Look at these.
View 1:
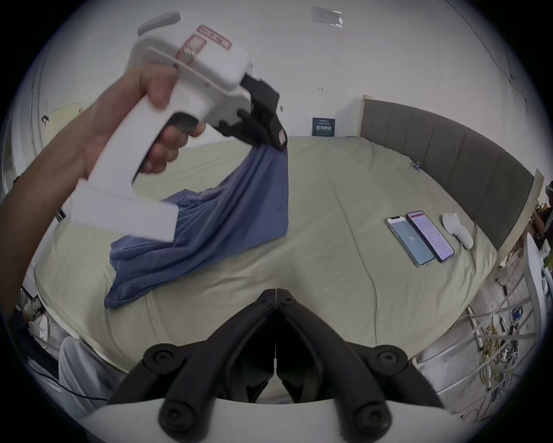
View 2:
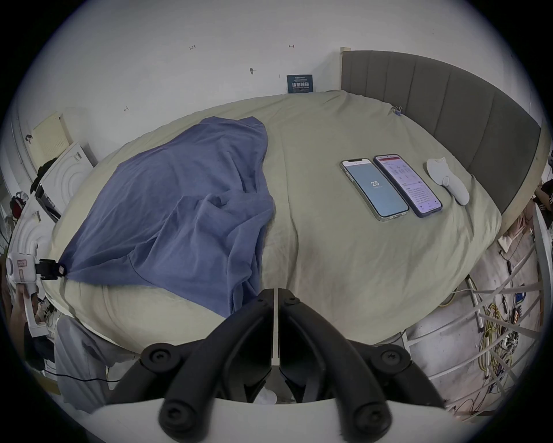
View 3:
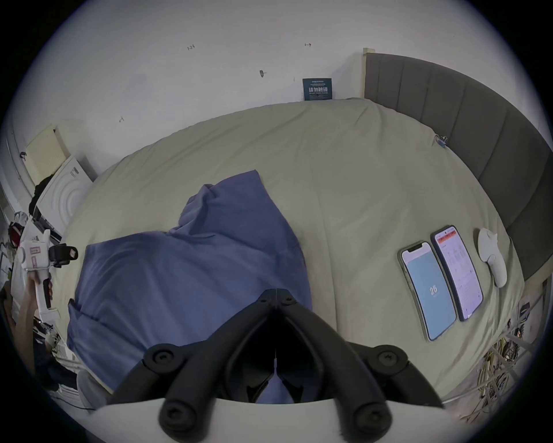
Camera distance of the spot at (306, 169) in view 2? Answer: 28.5 cm
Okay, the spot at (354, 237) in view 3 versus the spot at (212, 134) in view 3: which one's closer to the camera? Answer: the spot at (354, 237) in view 3
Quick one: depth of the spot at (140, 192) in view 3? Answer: 37.9 cm
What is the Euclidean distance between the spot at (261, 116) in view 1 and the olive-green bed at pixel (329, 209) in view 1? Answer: 26.5 cm
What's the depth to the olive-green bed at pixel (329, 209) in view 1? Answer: 37.2 cm
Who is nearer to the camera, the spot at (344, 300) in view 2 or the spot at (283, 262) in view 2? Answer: the spot at (344, 300) in view 2
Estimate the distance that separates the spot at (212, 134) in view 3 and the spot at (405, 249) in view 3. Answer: 66.1 cm
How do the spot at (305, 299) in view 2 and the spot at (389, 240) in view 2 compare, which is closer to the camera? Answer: the spot at (305, 299) in view 2
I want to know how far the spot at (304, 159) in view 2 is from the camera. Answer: 30.2 cm
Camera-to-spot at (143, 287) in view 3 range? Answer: 20.8 cm
